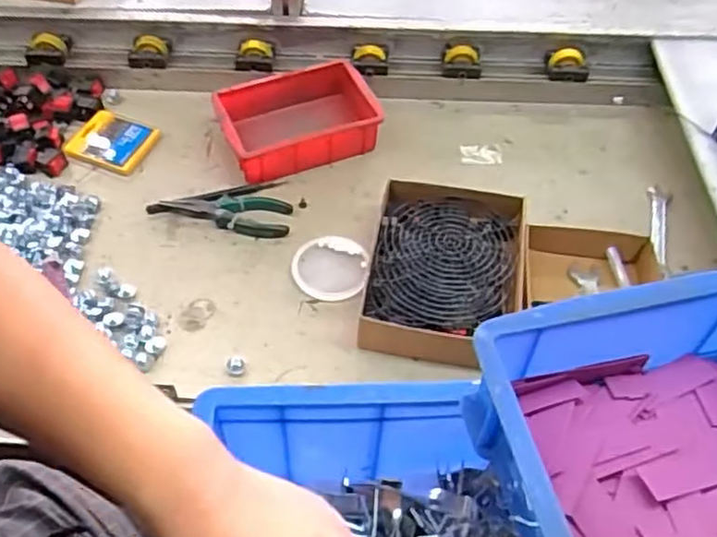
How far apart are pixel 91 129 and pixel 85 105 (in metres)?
0.04

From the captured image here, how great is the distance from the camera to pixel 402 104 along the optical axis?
0.97 metres

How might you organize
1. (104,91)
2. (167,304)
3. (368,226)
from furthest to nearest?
(104,91) > (368,226) > (167,304)

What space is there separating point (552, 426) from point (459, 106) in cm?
65.0

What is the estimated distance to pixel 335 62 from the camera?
937mm

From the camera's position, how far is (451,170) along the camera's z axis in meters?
0.90

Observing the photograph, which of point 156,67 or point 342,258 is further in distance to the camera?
point 156,67

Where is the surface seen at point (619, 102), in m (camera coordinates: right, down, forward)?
(0.351, -0.224, 0.936)

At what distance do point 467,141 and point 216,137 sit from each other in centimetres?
34.0

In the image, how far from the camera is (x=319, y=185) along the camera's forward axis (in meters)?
0.87

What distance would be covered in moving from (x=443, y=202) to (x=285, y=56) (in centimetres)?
34.3

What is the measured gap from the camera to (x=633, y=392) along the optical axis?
43.1cm

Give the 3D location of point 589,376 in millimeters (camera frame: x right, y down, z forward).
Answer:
(146, 68, 437)

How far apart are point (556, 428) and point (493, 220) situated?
16.63 inches

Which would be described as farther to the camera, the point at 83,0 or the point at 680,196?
the point at 83,0

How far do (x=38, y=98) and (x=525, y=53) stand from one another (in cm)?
67.5

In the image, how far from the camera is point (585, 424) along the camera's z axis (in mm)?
411

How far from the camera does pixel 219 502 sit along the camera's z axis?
0.964ft

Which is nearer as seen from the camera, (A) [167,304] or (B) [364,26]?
(A) [167,304]

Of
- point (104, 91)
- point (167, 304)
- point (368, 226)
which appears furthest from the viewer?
point (104, 91)

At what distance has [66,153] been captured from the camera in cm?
87.9

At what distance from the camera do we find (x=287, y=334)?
0.73m

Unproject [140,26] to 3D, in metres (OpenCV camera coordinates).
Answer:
(-0.308, -0.344, 0.957)
